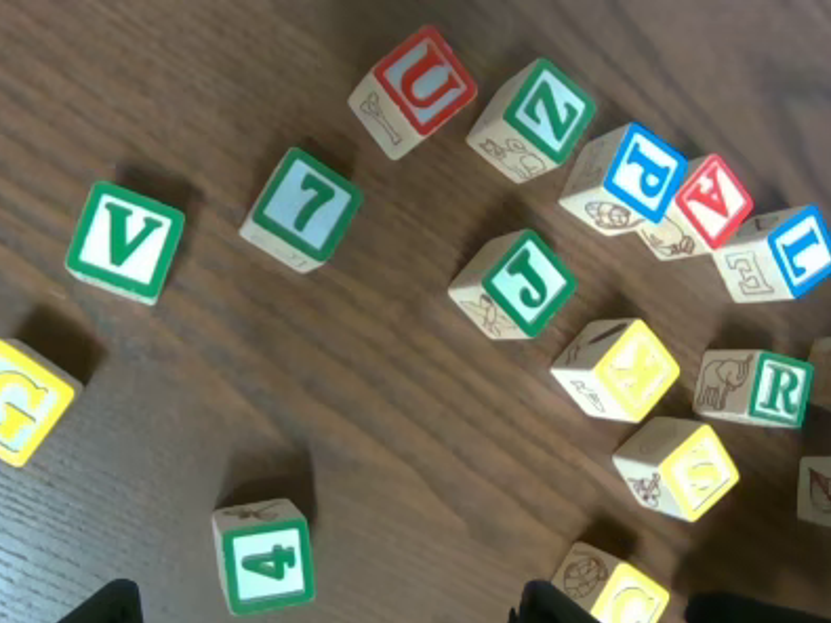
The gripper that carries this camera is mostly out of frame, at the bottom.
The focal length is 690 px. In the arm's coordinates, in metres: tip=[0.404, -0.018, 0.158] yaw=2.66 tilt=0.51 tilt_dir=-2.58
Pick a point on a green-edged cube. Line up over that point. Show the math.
Green-edged cube: at (129, 234)
Spot straight below the gripper: (198, 461)
Offset right in the picture ~ -0.025 m
Offset up in the picture ~ 0.077 m
Picture right, in the arm's axes = (cos(yaw), sin(yaw)) = (cos(2.66), sin(2.66)) = (-0.886, 0.463)
Picture up, in the arm's axes = (-sin(yaw), cos(yaw)) = (-0.463, -0.886)
Move = offset right * picture right + offset up * picture up = -0.025 * (-0.886, 0.463) + 0.077 * (-0.463, -0.886) = (-0.014, -0.080) m
Goal = tip + move = (0.404, -0.018) + (-0.014, -0.080) = (0.390, -0.098) m
Distance to move = sqrt((-0.014)**2 + (-0.080)**2) = 0.081 m
Already lined up (within 0.02 m)? 0.081 >= 0.02, so no
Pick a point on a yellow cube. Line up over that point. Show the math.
Yellow cube: at (3, 409)
Spot straight below the gripper: (198, 461)
Offset right in the picture ~ -0.062 m
Offset up in the picture ~ 0.022 m
Picture right, in the arm's axes = (cos(yaw), sin(yaw)) = (cos(2.66), sin(2.66)) = (-0.886, 0.463)
Picture up, in the arm's axes = (-sin(yaw), cos(yaw)) = (-0.463, -0.886)
Move = offset right * picture right + offset up * picture up = -0.062 * (-0.886, 0.463) + 0.022 * (-0.463, -0.886) = (0.045, -0.048) m
Goal = tip + move = (0.404, -0.018) + (0.045, -0.048) = (0.449, -0.066) m
Distance to move = sqrt(0.045**2 + (-0.048)**2) = 0.066 m
Already lined up (within 0.02 m)? 0.066 >= 0.02, so no
